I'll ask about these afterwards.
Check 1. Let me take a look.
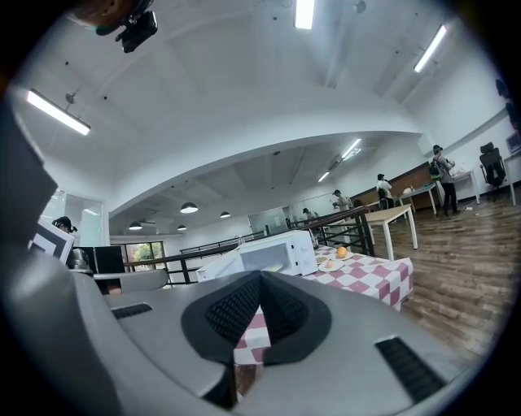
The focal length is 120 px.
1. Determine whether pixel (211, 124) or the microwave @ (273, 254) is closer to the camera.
microwave @ (273, 254)
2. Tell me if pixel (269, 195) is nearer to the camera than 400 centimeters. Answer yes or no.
no
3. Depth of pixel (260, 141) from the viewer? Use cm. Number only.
161
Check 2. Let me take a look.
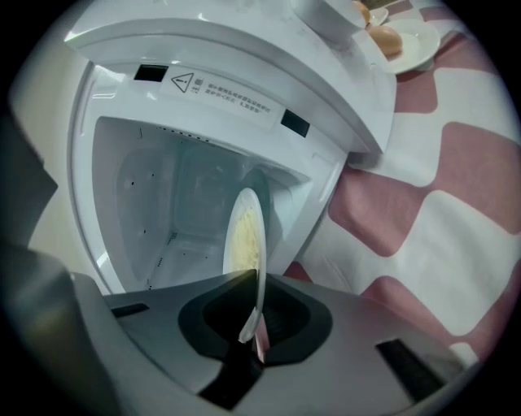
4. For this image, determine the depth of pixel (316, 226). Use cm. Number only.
14
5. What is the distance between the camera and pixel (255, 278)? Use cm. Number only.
10
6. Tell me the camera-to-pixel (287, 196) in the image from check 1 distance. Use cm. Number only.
508
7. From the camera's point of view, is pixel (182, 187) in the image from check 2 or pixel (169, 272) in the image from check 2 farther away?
pixel (182, 187) in the image from check 2
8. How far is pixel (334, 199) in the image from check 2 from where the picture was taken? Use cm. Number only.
12
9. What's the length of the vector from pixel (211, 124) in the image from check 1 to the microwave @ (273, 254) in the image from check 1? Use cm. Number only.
210
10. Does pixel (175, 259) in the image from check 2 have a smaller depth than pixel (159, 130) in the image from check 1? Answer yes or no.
yes
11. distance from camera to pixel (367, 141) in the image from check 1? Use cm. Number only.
309
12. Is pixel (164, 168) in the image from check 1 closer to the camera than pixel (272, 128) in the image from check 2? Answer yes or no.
no
